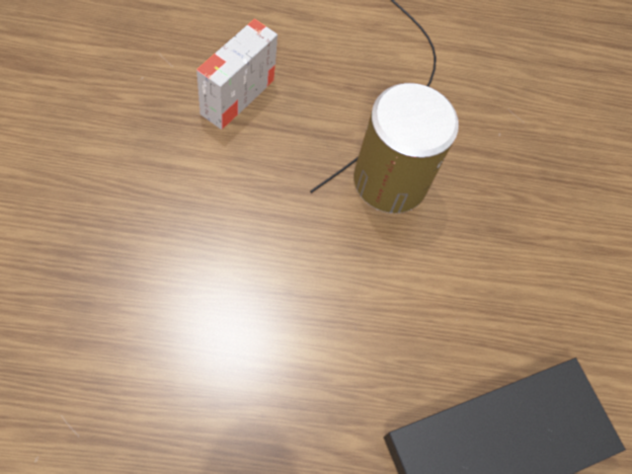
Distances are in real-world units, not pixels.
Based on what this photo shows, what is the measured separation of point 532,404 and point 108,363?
35.1cm

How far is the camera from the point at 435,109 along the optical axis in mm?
580

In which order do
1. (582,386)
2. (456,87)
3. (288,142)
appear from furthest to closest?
1. (456,87)
2. (288,142)
3. (582,386)

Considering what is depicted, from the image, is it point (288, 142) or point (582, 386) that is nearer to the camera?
point (582, 386)

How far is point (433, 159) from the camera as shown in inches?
22.52

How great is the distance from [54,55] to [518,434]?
56.4 cm

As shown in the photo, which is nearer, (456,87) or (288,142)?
(288,142)

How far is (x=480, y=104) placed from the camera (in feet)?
2.383

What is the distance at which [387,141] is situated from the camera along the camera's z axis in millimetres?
564

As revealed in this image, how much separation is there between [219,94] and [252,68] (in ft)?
0.147

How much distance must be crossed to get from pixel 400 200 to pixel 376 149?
69mm

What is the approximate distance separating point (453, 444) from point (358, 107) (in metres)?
0.346

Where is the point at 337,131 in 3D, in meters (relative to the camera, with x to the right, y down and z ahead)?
(0.021, -0.106, 0.692)

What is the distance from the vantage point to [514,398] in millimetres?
567

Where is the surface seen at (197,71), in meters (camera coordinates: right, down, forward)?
(-0.106, -0.149, 0.623)

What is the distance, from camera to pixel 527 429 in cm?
55.7

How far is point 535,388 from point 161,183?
0.380 metres

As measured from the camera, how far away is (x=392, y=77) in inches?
28.71

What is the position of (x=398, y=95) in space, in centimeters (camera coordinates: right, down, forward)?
(7.0, -12.0, 58.2)

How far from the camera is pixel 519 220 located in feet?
2.198

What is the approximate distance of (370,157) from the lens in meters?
0.600

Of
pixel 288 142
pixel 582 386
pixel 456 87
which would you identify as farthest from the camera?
pixel 456 87
